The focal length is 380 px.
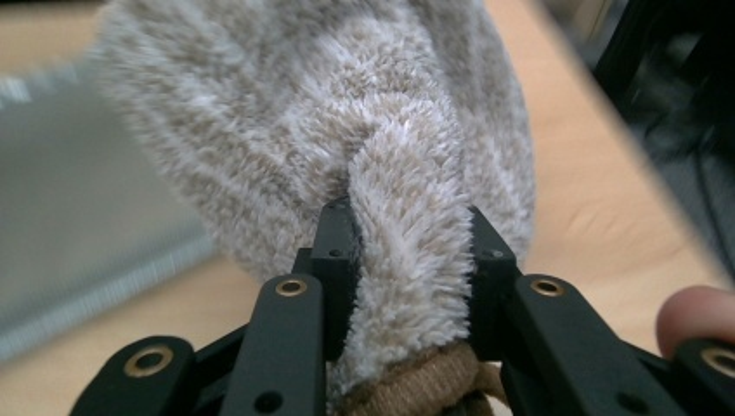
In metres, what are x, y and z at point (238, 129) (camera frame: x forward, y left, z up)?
(0.114, 0.039, 0.024)

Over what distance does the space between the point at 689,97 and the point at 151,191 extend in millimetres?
1474

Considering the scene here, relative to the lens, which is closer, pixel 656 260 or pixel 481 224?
pixel 481 224

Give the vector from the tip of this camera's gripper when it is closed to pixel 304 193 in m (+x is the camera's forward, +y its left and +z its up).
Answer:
(0.000, 0.027, 0.011)

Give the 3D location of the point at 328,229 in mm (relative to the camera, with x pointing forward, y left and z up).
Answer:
(88, 9, -5)

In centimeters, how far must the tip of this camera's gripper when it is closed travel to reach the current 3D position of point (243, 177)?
5.0

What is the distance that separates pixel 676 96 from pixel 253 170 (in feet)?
4.923

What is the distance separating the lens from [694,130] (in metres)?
1.141

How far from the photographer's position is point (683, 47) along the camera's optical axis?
1.116m

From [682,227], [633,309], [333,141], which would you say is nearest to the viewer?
[333,141]

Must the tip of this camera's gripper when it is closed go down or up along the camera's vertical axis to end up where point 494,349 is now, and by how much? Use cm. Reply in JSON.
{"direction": "down", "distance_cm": 2.3}

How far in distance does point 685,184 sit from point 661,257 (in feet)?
3.878

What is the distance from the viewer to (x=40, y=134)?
26.9 centimetres

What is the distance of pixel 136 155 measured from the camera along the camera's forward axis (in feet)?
0.810

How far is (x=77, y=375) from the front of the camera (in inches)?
6.23

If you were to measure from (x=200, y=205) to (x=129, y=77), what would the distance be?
43 millimetres

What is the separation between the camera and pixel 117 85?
4.20 inches

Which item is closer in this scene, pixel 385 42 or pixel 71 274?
pixel 385 42

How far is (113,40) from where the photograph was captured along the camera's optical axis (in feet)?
0.342

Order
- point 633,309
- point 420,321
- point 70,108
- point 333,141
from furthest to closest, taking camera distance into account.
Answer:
1. point 70,108
2. point 633,309
3. point 333,141
4. point 420,321

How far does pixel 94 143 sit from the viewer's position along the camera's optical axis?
0.259 m

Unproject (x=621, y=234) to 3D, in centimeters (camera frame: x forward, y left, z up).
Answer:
(18.5, -12.6, -1.4)

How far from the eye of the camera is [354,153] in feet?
0.329

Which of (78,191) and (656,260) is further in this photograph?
(78,191)

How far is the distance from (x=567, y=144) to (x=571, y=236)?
7.0 cm

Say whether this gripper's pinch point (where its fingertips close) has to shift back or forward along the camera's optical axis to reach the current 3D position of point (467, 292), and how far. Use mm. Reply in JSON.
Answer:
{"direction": "back", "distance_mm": 35}

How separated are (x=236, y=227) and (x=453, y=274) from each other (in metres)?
0.078
